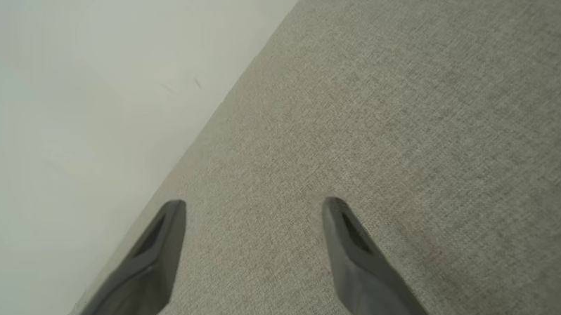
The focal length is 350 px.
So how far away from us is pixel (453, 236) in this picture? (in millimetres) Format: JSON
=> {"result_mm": 132}
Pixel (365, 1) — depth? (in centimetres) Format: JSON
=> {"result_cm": 25.1}
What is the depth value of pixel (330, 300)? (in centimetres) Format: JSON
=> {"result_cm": 15.5}
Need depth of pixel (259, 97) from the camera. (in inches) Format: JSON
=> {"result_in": 11.9}
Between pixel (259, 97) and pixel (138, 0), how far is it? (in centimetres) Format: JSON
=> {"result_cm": 30.8}
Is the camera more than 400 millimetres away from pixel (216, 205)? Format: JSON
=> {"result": false}
